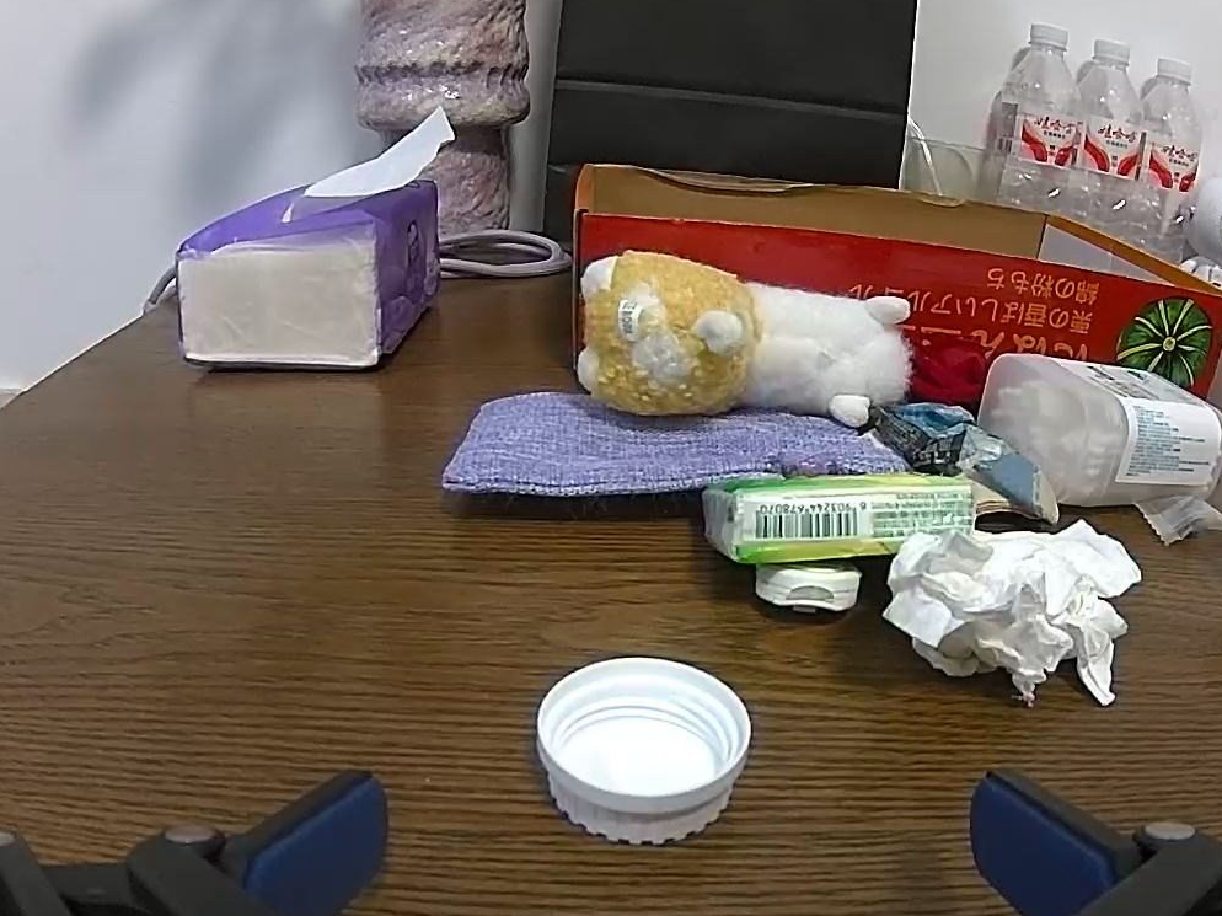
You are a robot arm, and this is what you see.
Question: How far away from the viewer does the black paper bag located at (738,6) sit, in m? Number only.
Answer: 0.559

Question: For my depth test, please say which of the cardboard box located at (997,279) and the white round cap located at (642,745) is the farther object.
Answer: cardboard box

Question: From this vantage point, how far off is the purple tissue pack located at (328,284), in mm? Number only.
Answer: 362

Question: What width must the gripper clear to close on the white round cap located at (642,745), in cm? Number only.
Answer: 3.9

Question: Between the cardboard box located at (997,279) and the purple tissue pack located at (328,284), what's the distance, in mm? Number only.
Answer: 291

